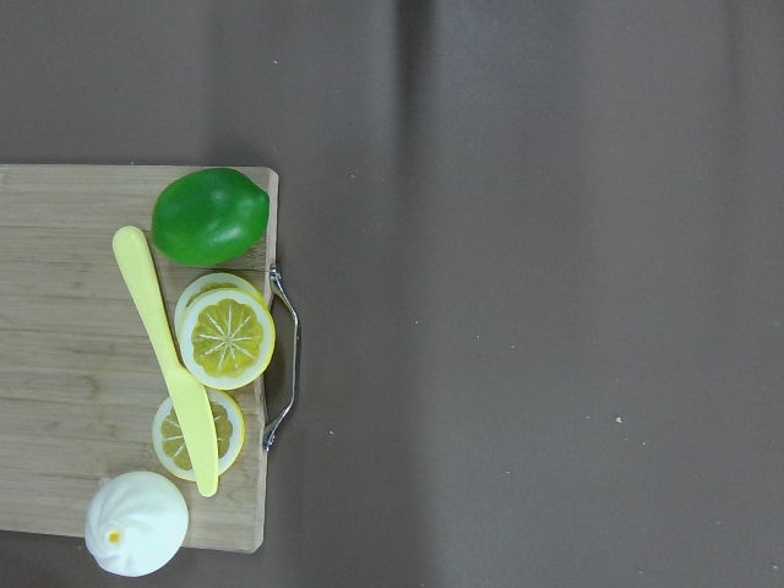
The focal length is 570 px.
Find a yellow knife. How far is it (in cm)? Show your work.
Location: (129, 244)
Edge pixels: (125, 226), (217, 483)
Size in pixels = sqrt((217 - 125)^2 + (483 - 226)^2) = 273 px
Physical size: about 16.9 cm
Distance from the camera = focal length * physical size / size in pixels = 570 * 16.9 / 273 = 35.3 cm
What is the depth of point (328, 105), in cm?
36.7
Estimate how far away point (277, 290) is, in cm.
35.6
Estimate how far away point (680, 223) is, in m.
0.344
